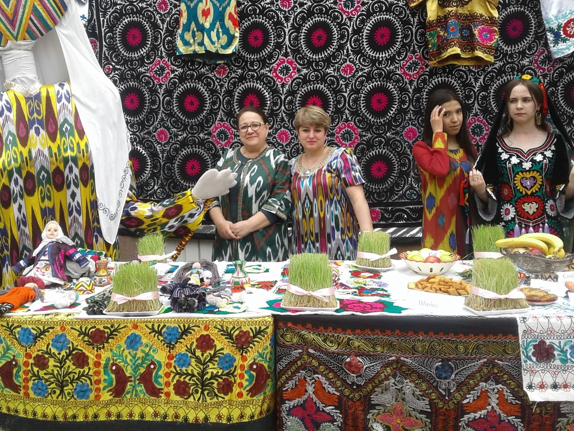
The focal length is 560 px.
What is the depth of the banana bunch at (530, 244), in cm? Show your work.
Edges: (495, 242), (564, 250)
Actual span ≈ 25.8 cm
Span in the image = √((564 − 495)² + (250 − 242)²) = 69 px
Depth = focal length × actual span ÷ span in the image = 560 × 25.8 ÷ 69 = 209.4 cm
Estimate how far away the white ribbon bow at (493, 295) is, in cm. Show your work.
Edges: (470, 292), (524, 294)
Actual span ≈ 15.7 cm
Span in the image = √((524 − 470)² + (294 − 292)²) = 54 px
Depth = focal length × actual span ÷ span in the image = 560 × 15.7 ÷ 54 = 162.8 cm
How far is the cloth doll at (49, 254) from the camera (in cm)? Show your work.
Edges: (19, 285), (69, 238)
Actual span ≈ 25.0 cm
Span in the image = √((69 − 19)² + (285 − 238)²) = 69 px
Depth = focal length × actual span ÷ span in the image = 560 × 25.0 ÷ 69 = 202.9 cm
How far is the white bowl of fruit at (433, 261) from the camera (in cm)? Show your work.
Edges: (400, 256), (459, 256)
Actual span ≈ 22.2 cm
Span in the image = 459 − 400 = 59 px
Depth = focal length × actual span ÷ span in the image = 560 × 22.2 ÷ 59 = 210.7 cm
